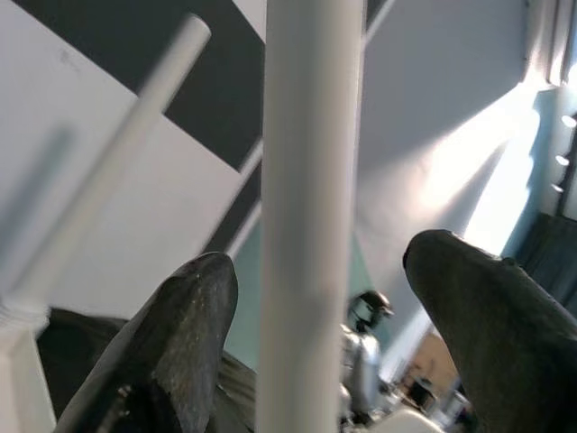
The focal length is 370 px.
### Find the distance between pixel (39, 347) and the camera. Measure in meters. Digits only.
0.380

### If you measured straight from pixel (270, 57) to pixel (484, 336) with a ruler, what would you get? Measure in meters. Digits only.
0.088

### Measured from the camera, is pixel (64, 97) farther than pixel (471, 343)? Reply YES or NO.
YES

